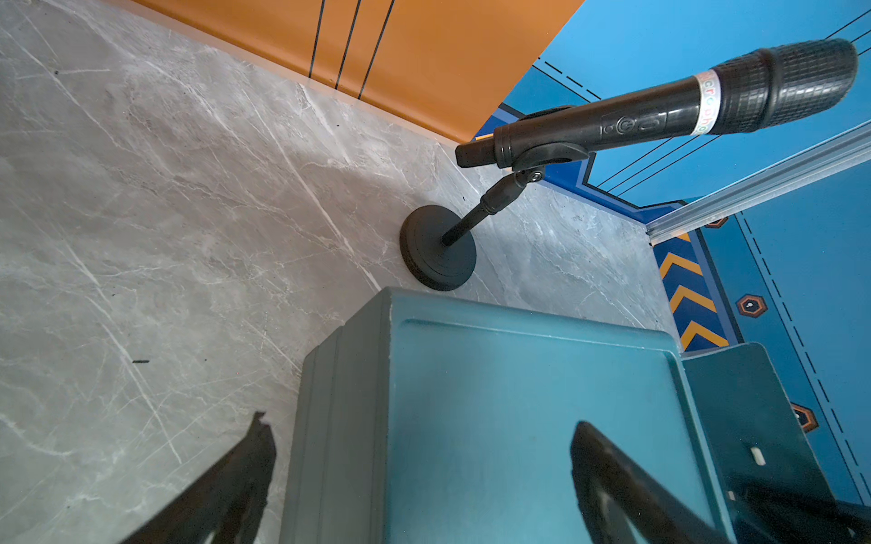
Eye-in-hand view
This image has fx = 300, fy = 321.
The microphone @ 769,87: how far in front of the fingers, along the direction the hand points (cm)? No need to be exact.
14 cm
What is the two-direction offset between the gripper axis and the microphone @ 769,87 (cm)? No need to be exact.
right by 20 cm, up by 10 cm
